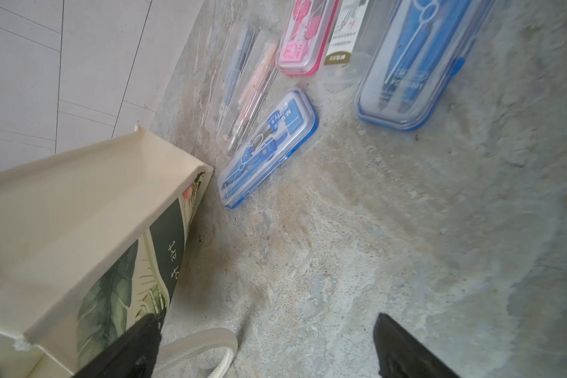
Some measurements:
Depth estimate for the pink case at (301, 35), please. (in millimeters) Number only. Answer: 206
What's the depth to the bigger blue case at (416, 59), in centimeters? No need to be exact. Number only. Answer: 14
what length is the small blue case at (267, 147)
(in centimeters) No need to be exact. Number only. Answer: 15
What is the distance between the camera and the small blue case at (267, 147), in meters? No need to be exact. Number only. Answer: 0.23
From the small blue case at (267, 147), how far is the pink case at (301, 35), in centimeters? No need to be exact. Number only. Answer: 10
